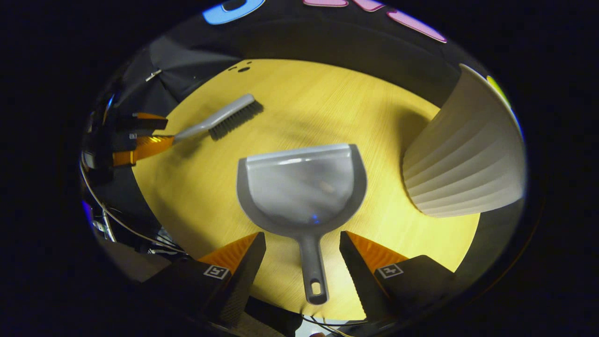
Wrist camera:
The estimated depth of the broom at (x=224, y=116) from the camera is 26 centimeters.
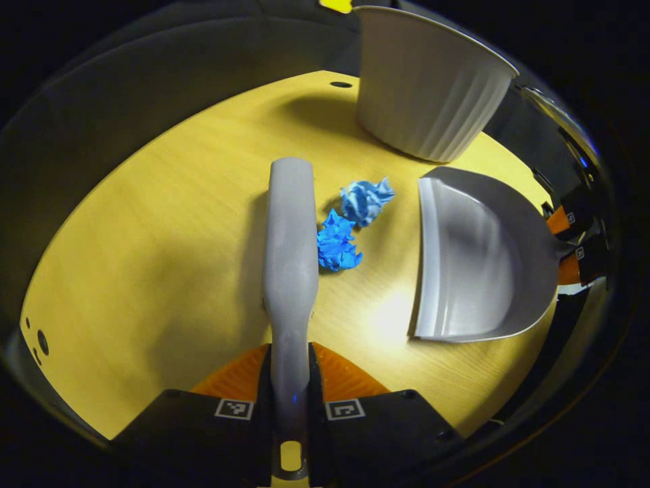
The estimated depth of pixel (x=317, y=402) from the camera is 7 centimeters.
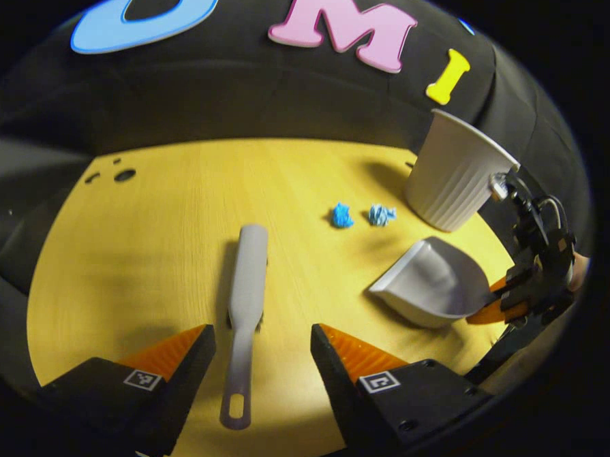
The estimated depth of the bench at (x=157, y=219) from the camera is 27 centimeters.
